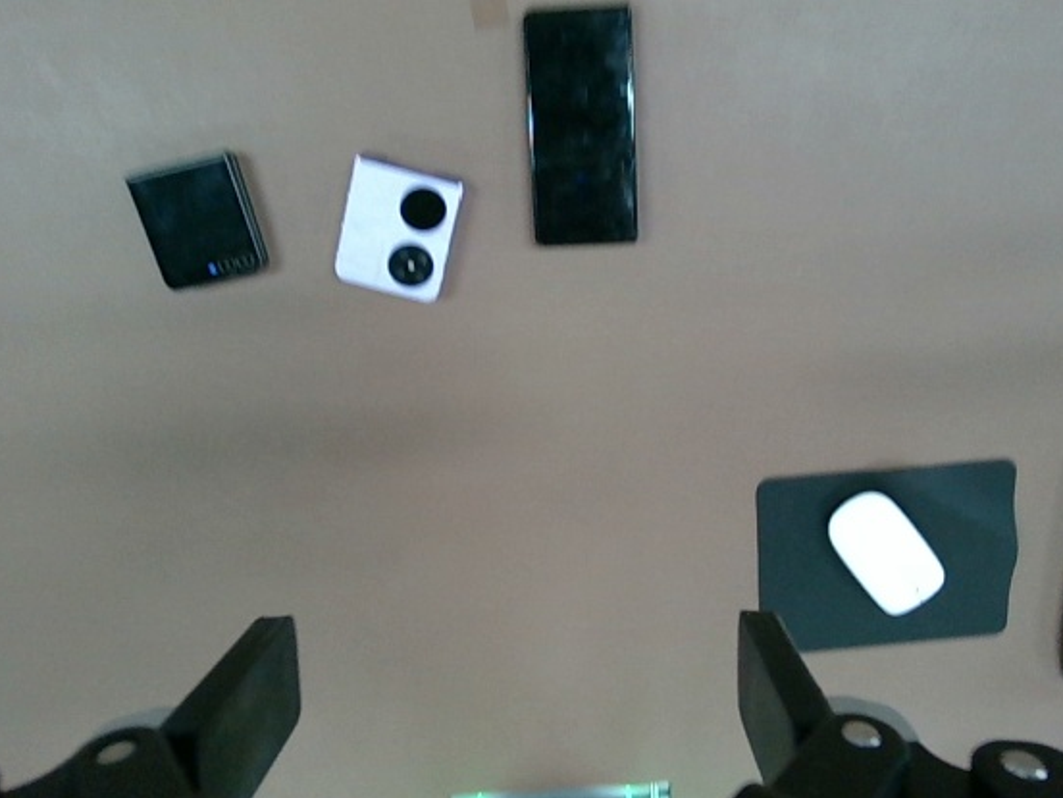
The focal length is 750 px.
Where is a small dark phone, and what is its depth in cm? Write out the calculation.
Pixel: (576, 49)
Edges: (577, 9), (586, 242)
Span in the image = sqrt((586 - 577)^2 + (242 - 9)^2) = 233 px
Real span ≈ 15.2 cm
Depth = focal length * real span / span in the image = 750 * 15.2 / 233 = 48.9 cm
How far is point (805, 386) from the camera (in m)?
0.56
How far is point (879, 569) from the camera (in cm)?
57.5
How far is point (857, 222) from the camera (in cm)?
53.0
